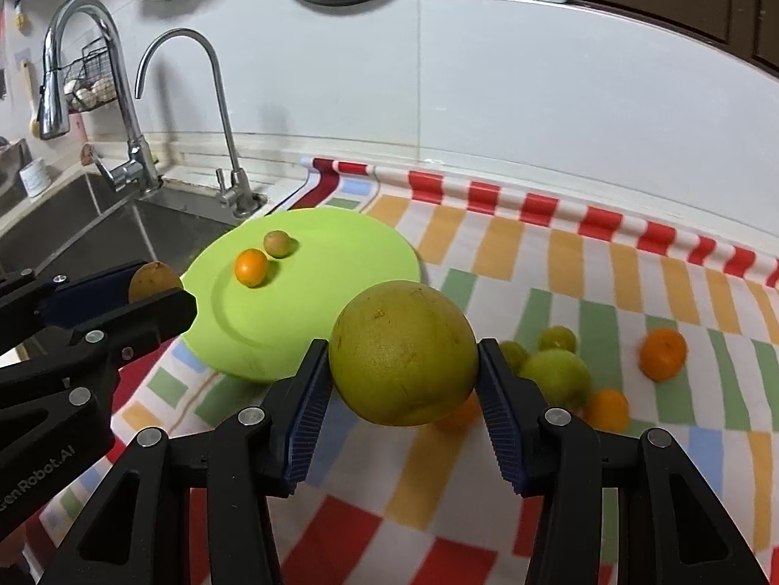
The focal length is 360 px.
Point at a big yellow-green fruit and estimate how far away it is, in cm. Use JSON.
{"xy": [403, 348], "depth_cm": 9.6}
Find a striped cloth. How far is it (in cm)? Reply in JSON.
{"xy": [376, 480], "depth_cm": 18.4}
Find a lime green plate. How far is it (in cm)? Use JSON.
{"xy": [256, 334], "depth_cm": 26.8}
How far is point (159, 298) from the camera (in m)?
0.112
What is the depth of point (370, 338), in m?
0.100
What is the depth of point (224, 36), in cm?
42.3
